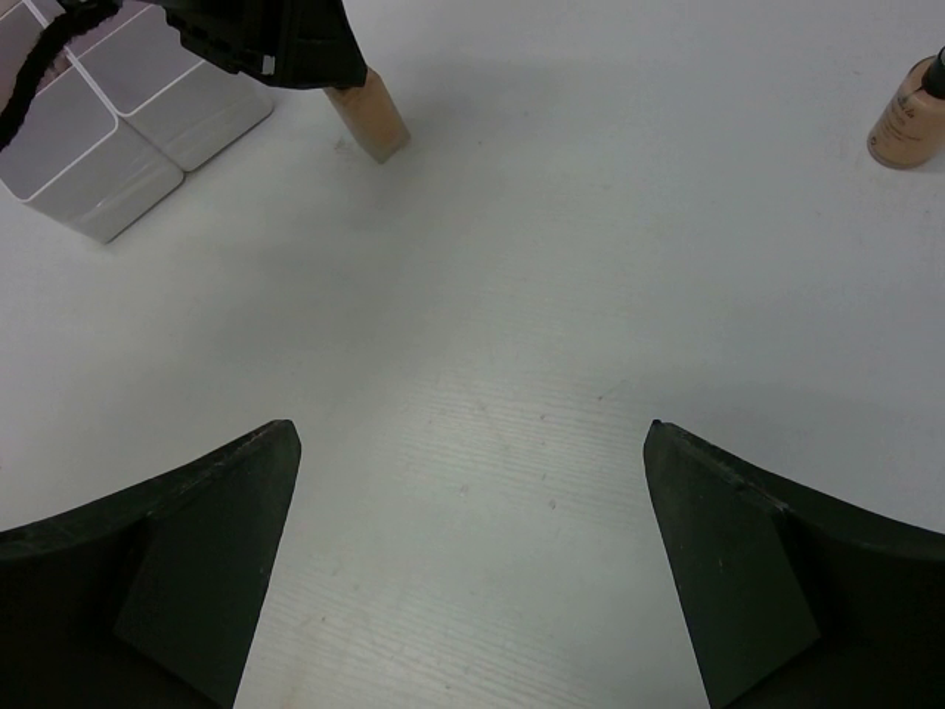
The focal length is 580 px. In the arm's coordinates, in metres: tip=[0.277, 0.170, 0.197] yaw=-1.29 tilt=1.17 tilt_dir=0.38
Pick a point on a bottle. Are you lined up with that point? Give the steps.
Bottle: at (907, 133)
Spot straight below the gripper: (551, 490)
Error right in the picture ≈ 0.208 m
Error up in the picture ≈ 0.186 m
Picture right, in the arm's axes = (cos(yaw), sin(yaw)) = (cos(-1.29), sin(-1.29)) = (0.277, -0.961)
Picture up, in the arm's axes = (-sin(yaw), cos(yaw)) = (0.961, 0.277)
Move = error right · picture right + error up · picture up = 0.208 · (0.277, -0.961) + 0.186 · (0.961, 0.277) = (0.236, -0.148) m
New position = tip + move = (0.277, 0.170) + (0.236, -0.148) = (0.513, 0.022) m
Length of the move = √(0.236² + (-0.148)²) = 0.279 m
Lined up (within 0.02 m)? 0.279 ≥ 0.02, so no
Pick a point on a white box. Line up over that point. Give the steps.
White box: at (77, 163)
Spot straight below the gripper: (551, 490)
Error right in the picture ≈ -0.314 m
Error up in the picture ≈ 0.223 m
Picture right, in the arm's axes = (cos(yaw), sin(yaw)) = (cos(-1.29), sin(-1.29)) = (0.277, -0.961)
Picture up, in the arm's axes = (-sin(yaw), cos(yaw)) = (0.961, 0.277)
Move = error right · picture right + error up · picture up = -0.314 · (0.277, -0.961) + 0.223 · (0.961, 0.277) = (0.127, 0.364) m
New position = tip + move = (0.277, 0.170) + (0.127, 0.364) = (0.404, 0.534) m
Length of the move = √(0.127² + 0.364²) = 0.386 m
Lined up to begin with (within 0.02 m)? 0.386 ≥ 0.02, so no
